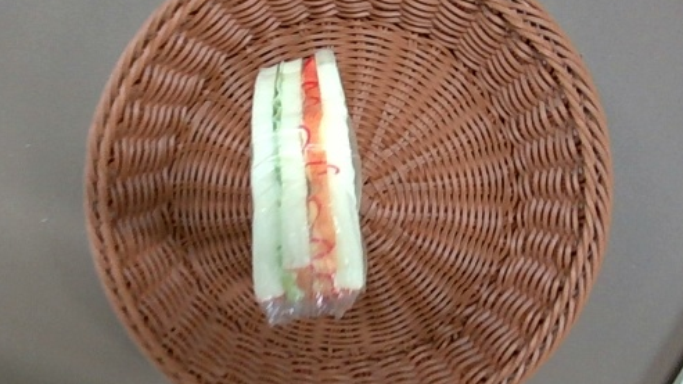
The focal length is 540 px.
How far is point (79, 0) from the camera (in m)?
0.34
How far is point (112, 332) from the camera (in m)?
0.38
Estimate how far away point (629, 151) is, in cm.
34.3
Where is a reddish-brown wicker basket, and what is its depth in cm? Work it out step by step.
Pixel: (475, 106)
Edge pixels: (104, 285), (592, 85)
Span in the image = √((592 − 104)² + (285 − 85)²) = 527 px
Real span ≈ 29.1 cm
Depth = focal length × real span / span in the image = 540 × 29.1 / 527 = 29.8 cm
